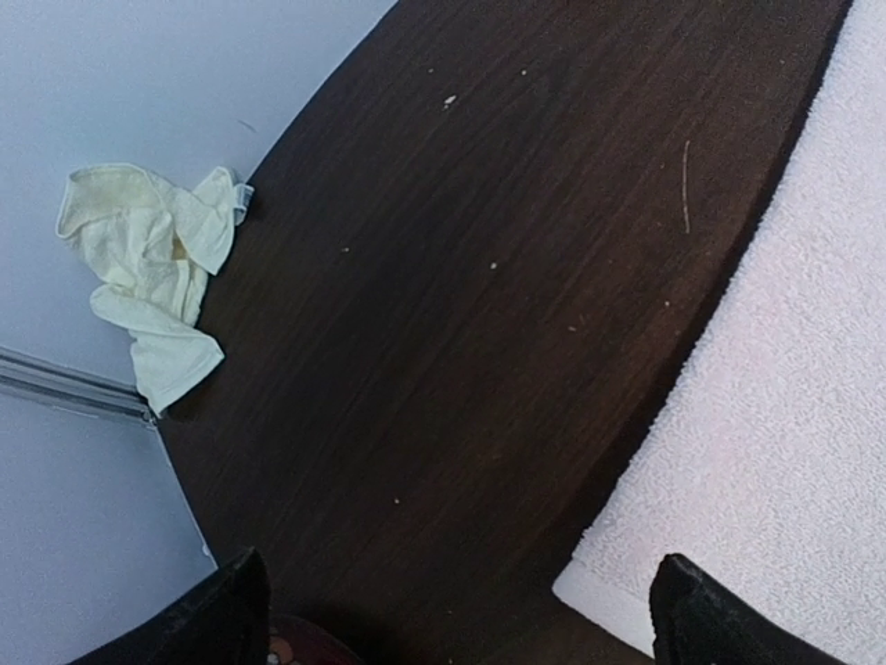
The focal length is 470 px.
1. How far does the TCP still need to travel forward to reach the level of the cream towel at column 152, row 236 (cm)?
27.1
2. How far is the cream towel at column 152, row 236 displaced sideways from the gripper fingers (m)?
0.257 to the left
